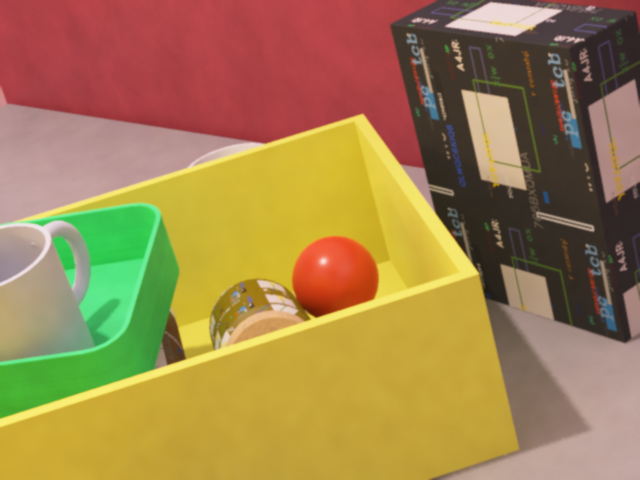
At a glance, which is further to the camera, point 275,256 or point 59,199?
point 59,199

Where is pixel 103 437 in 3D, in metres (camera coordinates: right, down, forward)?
(-0.121, 0.110, 0.857)

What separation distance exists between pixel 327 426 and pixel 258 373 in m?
0.06

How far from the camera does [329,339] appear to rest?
0.86 meters

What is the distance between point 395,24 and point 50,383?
0.33 m

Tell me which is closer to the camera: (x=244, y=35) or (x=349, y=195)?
(x=349, y=195)

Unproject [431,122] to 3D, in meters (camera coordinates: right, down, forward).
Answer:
(0.076, -0.080, 1.048)

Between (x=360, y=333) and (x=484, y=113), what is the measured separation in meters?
0.21

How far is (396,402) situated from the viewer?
88.5cm

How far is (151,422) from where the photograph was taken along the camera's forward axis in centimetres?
85.9

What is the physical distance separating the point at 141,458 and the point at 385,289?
1.045ft

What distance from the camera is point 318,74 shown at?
1380 millimetres

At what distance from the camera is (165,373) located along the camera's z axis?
850mm

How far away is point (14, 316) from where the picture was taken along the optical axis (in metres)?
0.91

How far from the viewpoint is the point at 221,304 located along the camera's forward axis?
3.375 feet

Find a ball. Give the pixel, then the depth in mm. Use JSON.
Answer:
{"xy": [334, 276], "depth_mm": 972}

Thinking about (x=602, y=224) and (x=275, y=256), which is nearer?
(x=602, y=224)

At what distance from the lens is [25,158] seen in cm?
161.6
